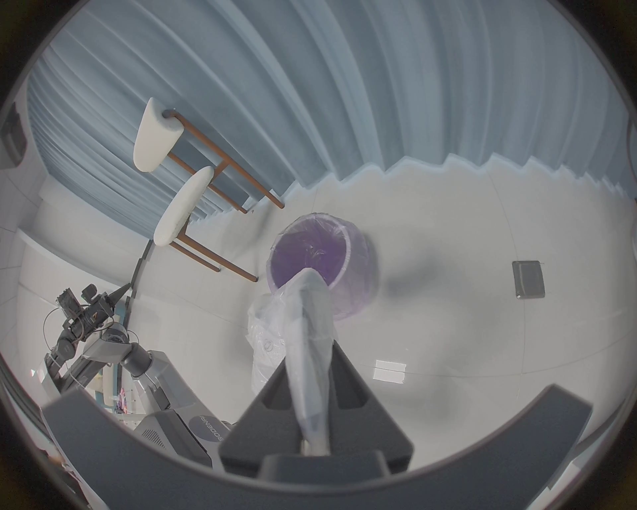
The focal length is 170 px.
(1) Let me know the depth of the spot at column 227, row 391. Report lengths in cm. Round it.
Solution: About 63 cm.
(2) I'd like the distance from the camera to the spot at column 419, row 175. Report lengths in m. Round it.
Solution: 0.61 m or so.
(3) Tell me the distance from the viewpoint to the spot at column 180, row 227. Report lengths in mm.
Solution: About 475 mm from the camera.
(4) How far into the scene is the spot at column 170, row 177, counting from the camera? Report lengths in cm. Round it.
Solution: Looks like 93 cm.
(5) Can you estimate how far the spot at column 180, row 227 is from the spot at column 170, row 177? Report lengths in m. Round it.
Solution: The distance is about 0.89 m.
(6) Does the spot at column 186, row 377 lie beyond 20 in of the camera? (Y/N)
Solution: Y
